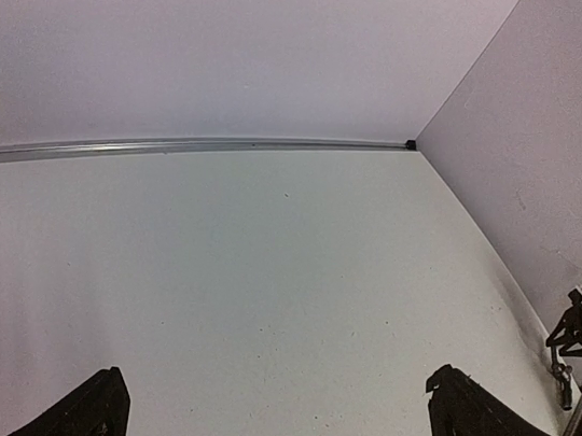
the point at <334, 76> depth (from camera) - 60 cm
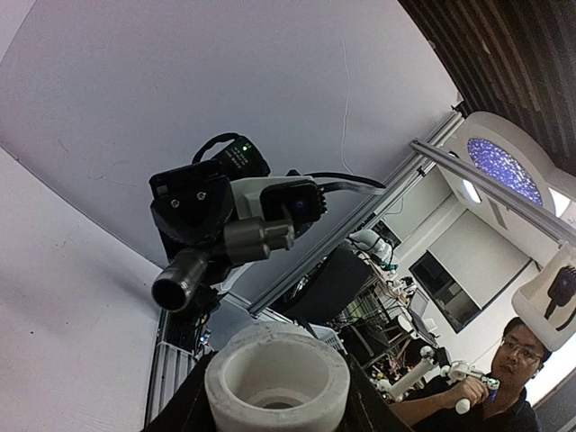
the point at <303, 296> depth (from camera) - 149 cm
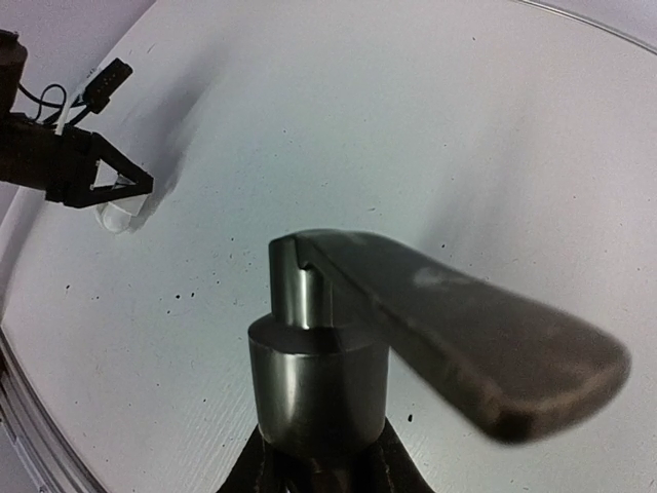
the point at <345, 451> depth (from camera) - 7 cm
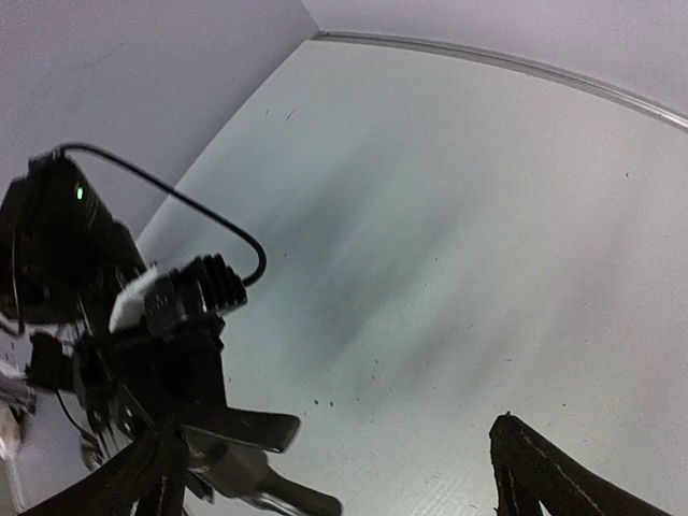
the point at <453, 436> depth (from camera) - 28 cm
